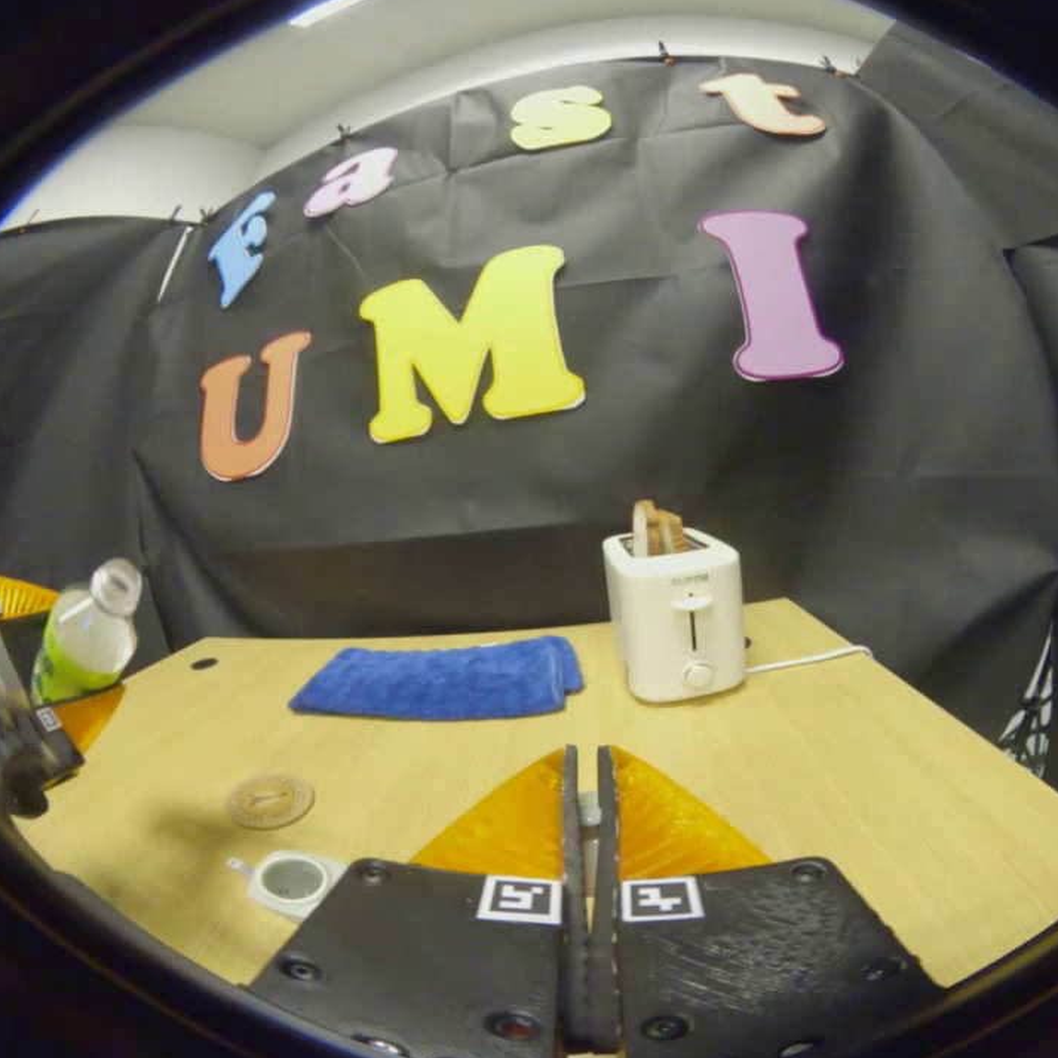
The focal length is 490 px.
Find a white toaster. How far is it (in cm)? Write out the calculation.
Pixel: (677, 601)
Opposite edges: (614, 620), (742, 609)
Size in the image = sqrt((742 - 614)^2 + (620 - 609)^2) = 128 px
Real size ≈ 12.4 cm
Depth = focal length * real size / size in the image = 490 * 12.4 / 128 = 47.5 cm
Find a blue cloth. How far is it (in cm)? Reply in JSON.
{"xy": [511, 680], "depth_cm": 55.7}
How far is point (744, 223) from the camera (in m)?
0.474
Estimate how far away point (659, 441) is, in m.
0.626
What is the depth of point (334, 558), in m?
0.770
